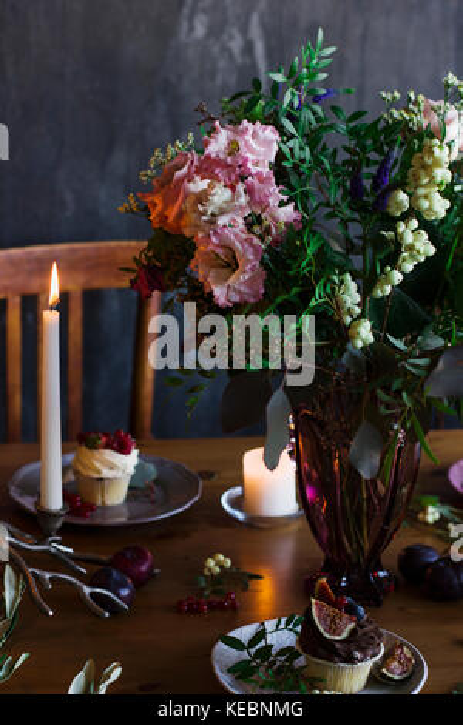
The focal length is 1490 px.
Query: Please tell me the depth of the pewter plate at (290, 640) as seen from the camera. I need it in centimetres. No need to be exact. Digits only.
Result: 134
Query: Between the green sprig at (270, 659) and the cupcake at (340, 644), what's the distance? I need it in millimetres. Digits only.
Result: 81
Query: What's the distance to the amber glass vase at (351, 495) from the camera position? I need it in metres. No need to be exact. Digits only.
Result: 1.42
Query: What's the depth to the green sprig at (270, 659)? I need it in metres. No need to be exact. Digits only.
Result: 1.31
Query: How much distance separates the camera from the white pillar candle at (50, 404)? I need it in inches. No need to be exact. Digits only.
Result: 51
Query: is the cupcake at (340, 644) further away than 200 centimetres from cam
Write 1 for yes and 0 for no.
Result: 0
